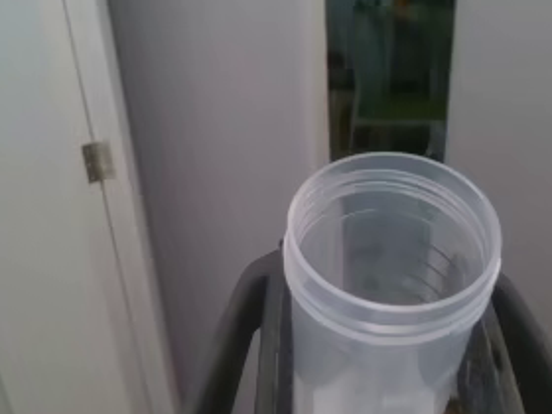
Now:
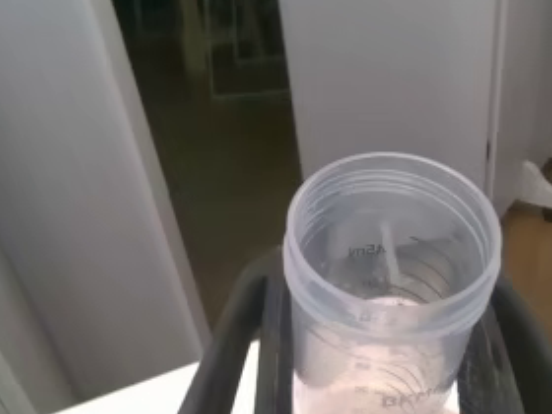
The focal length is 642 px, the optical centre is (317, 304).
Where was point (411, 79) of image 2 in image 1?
[545, 256]
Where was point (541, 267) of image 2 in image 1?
out of view
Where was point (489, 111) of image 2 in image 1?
out of view
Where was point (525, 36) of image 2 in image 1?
out of view
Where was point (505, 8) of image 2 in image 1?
out of view
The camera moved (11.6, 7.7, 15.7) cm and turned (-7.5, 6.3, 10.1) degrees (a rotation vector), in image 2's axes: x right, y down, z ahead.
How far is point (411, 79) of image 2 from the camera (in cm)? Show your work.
In image 1: (545, 256)
Lens distortion: small
Without the rotation = (545, 256) rotated by (7.5, -6.3, -10.1) degrees = (454, 140)
Parallax in y = 140 − 79 = 61 px
Pixels from centre = 140 − 304 = -164 px
Depth = (focal length × move down − pixels from centre × move ahead) / parallax = (642 × 7.7 − (-164) × 15.7) / 61 = (4943.4 − (-2574.8)) / 61 = 7518.2 / 61 = 123.2 cm
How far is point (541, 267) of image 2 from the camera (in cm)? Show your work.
In image 1: out of view, so can't triangulate
Depth by eye ≈ 141.3 cm
